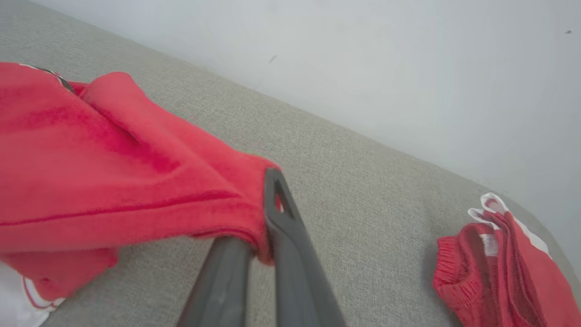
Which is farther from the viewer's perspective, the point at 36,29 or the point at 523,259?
the point at 36,29

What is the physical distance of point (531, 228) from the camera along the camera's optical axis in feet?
1.211

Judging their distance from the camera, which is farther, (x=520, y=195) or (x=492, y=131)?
(x=520, y=195)

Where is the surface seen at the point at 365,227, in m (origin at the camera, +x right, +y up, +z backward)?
(0.066, -0.055, -0.246)

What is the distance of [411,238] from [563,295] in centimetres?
12.8

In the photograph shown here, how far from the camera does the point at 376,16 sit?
39.5 cm

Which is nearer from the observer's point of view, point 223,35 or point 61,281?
point 61,281

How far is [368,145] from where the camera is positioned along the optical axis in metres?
0.359

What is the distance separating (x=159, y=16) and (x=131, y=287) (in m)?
0.448

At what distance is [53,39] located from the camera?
282 mm

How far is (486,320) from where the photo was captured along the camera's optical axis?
0.625ft

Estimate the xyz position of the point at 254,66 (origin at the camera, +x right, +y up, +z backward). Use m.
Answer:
(-0.063, 0.166, -0.472)

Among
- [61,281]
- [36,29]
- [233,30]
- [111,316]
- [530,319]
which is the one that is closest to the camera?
[61,281]

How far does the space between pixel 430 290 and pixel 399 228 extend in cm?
5.6

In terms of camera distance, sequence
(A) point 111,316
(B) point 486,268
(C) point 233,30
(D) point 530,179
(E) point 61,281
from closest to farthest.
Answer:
(E) point 61,281 < (A) point 111,316 < (B) point 486,268 < (C) point 233,30 < (D) point 530,179

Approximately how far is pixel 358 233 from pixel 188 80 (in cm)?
24.9

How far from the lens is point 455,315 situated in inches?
8.43

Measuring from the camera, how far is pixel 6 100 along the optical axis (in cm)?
11.8

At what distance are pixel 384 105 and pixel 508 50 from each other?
0.580ft

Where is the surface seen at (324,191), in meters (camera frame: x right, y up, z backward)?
(0.031, -0.026, -0.257)

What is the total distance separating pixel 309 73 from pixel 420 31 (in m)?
0.168

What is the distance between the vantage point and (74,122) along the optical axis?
0.397 ft

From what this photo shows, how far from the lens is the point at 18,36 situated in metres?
0.266
